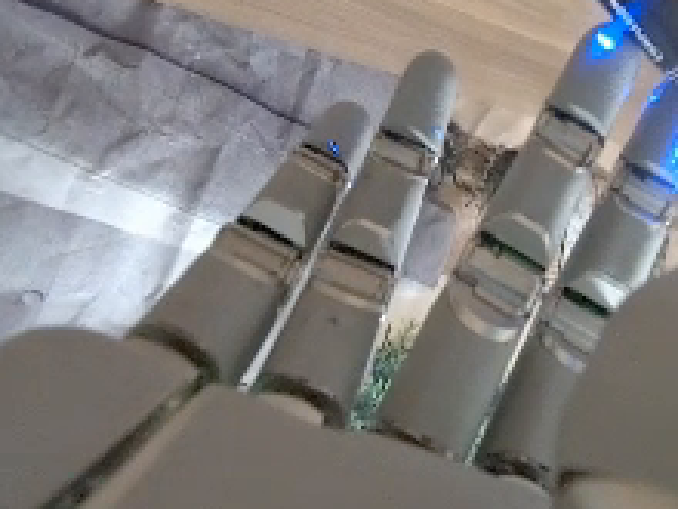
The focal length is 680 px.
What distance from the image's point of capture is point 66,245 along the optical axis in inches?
20.07

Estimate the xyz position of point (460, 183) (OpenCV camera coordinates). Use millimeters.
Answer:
(110, -57, 588)

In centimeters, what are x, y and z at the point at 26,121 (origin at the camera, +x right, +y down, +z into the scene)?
(-19.8, -8.0, 49.7)

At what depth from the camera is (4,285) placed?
1.634 feet

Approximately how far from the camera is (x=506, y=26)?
419 mm

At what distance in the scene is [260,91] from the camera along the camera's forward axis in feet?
1.815

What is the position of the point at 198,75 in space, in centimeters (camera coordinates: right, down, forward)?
(-9.7, -12.2, 53.5)

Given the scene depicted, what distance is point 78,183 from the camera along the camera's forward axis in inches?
19.98

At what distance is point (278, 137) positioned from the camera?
22.12 inches

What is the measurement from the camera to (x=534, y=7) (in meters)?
0.382

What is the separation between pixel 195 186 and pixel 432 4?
0.227 m

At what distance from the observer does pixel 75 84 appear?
508 millimetres

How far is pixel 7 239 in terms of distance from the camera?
1.626ft
